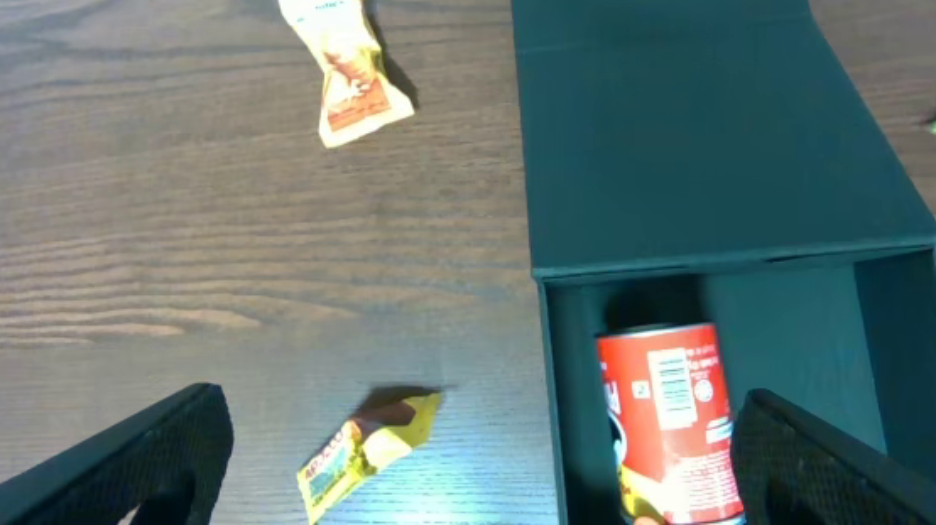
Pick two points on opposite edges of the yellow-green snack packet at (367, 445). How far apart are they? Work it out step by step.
True span ≈ 10.4 cm
Edges: (300, 494), (437, 394)
Span in the image = √((437 - 300)² + (494 - 394)²) = 170 px
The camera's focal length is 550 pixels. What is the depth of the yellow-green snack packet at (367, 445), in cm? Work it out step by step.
Distance = focal length · true span / span in the image = 550 · 10.4 / 170 = 33.6 cm
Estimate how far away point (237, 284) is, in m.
0.397
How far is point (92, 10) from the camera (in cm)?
45.2
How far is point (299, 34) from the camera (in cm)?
39.0
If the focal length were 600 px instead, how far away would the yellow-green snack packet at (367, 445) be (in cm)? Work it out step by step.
Distance = focal length · true span / span in the image = 600 · 10.4 / 170 = 36.7 cm
